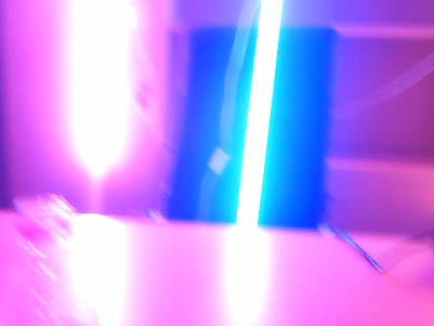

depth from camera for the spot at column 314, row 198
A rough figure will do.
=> 1.4 metres
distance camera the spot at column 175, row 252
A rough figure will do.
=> 0.8 metres
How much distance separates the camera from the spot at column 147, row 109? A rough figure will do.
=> 1.5 metres
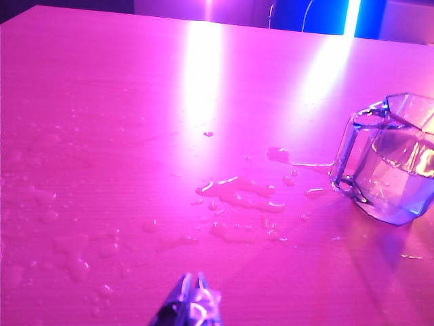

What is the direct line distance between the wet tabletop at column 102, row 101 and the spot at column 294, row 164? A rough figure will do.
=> 0.3 metres
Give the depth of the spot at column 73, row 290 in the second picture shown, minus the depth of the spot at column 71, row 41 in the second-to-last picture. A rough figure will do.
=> -1.4 metres
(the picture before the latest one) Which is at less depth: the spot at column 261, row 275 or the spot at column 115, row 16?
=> the spot at column 261, row 275
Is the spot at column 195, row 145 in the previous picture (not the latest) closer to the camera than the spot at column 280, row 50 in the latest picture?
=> no
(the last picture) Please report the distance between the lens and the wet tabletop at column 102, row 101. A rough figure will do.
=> 0.4 metres
